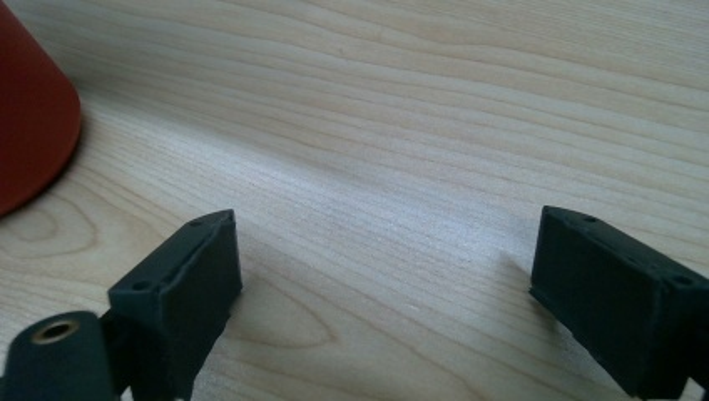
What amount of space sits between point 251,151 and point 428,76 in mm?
74

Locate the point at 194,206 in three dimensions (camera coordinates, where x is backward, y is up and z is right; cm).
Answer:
(-11.4, -0.2, -5.0)

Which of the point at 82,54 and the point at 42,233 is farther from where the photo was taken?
the point at 82,54

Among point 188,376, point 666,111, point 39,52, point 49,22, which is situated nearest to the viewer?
point 188,376

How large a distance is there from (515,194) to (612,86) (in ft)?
0.224

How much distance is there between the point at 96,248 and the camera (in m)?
0.107

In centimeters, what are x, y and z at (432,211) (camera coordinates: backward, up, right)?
(-11.3, -0.4, 2.4)

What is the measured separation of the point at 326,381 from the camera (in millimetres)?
90

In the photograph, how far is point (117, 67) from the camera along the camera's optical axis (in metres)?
0.144

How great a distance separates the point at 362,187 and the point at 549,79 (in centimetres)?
8.9

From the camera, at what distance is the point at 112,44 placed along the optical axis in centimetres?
15.1

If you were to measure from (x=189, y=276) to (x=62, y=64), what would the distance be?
139 millimetres

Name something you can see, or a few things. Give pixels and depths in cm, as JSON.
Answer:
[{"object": "cup", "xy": [29, 132], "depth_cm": 10.4}]

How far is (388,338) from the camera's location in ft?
0.311

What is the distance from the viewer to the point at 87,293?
10.1 cm

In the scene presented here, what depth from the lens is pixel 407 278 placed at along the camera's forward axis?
10.3 cm

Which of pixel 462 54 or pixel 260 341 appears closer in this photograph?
pixel 260 341

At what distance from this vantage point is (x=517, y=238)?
0.109m
